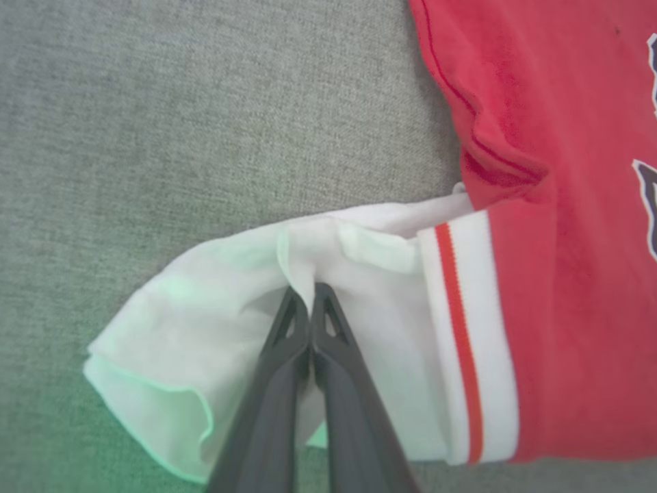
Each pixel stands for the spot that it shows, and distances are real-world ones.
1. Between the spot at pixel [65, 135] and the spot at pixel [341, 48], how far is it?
~8.4 cm
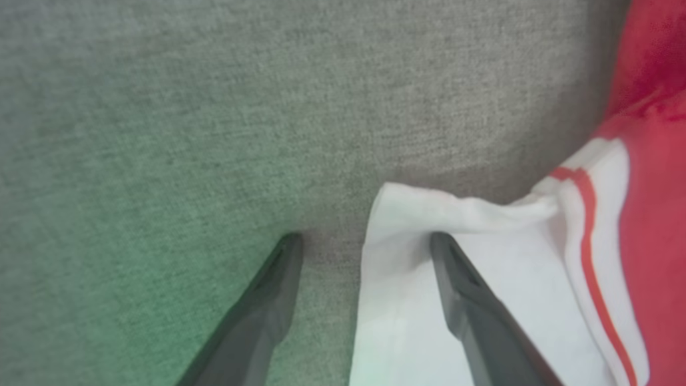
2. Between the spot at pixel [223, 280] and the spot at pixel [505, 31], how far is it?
~9.7 cm
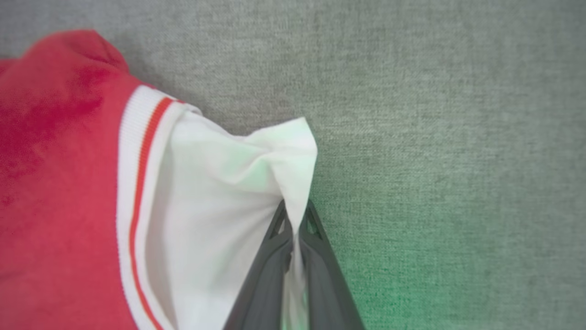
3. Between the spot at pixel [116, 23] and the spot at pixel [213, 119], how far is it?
~6.5 cm
